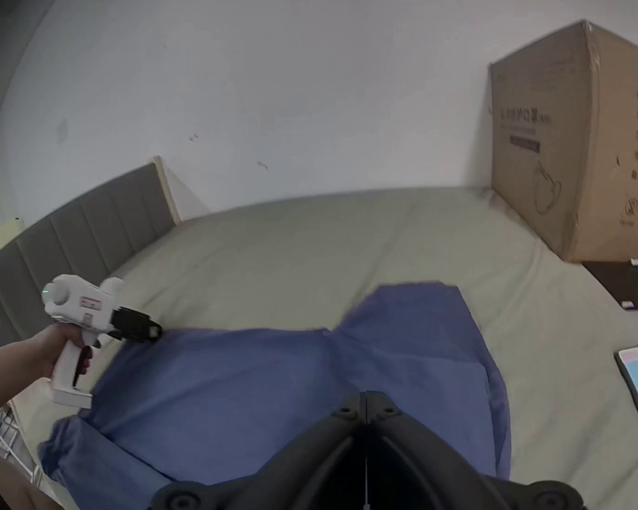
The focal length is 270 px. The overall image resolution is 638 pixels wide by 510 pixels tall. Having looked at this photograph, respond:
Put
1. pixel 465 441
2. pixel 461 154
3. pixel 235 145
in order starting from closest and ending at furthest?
1. pixel 465 441
2. pixel 461 154
3. pixel 235 145

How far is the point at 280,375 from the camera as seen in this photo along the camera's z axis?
11.54 inches

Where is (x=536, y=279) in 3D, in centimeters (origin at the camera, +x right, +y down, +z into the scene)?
(37.3, 3.2, 35.2)

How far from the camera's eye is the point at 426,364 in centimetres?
25.1

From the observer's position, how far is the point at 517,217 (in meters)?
0.586

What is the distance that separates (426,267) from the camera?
453mm

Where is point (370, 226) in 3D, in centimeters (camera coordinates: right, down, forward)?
(13.2, -7.6, 67.6)

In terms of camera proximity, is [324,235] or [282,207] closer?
[324,235]

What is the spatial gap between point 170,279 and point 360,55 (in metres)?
0.967

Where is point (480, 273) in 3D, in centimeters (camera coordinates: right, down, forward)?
(28.0, 2.7, 40.2)

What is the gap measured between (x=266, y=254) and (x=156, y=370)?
1.211 ft

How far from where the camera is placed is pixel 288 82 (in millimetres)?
921

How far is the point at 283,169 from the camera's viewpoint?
110.0 centimetres

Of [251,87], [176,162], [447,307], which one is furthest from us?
[176,162]

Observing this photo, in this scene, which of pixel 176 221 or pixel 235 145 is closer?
pixel 235 145

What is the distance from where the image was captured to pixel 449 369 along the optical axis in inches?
9.28

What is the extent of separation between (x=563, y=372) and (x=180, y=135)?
5.044ft

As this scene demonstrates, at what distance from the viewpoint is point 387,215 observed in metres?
0.726

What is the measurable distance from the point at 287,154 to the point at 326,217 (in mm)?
427

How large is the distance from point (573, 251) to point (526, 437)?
42.1cm

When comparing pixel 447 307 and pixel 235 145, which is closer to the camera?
pixel 447 307

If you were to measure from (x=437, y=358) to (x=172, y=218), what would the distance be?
1425 mm

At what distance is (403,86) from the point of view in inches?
32.28
